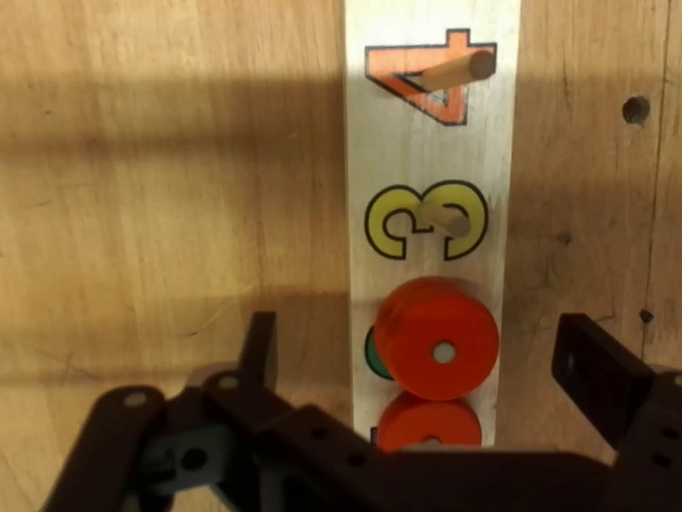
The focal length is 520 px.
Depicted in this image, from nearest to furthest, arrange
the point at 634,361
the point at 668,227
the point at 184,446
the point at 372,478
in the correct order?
the point at 372,478 < the point at 184,446 < the point at 634,361 < the point at 668,227

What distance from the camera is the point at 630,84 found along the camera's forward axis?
0.593 ft

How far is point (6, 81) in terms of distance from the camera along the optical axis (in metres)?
0.161

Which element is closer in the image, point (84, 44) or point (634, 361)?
point (634, 361)

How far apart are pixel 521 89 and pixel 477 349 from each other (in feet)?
0.289

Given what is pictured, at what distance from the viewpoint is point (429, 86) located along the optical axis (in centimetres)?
17.1

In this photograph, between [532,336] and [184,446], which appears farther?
[532,336]

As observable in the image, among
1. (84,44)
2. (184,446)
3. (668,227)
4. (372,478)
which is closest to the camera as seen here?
(372,478)

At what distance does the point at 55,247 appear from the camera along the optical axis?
175 millimetres

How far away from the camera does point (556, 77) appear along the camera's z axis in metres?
0.178

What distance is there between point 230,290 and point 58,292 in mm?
60

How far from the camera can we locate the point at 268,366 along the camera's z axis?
0.425 ft

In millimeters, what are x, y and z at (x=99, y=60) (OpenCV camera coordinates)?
(-76, -62, 162)

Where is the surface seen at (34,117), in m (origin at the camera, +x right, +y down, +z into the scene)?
(-0.099, -0.045, 0.165)

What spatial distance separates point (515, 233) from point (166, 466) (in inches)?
5.48

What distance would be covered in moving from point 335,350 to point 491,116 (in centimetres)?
9.9

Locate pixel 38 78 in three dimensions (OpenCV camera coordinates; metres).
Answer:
(-0.096, -0.056, 0.162)

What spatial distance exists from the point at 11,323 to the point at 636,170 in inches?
8.98

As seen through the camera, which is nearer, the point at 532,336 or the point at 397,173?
the point at 397,173

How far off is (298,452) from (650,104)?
0.171m

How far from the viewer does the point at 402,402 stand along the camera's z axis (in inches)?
7.19

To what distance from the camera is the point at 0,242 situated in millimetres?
173

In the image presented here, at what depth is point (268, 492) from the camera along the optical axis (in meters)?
0.096
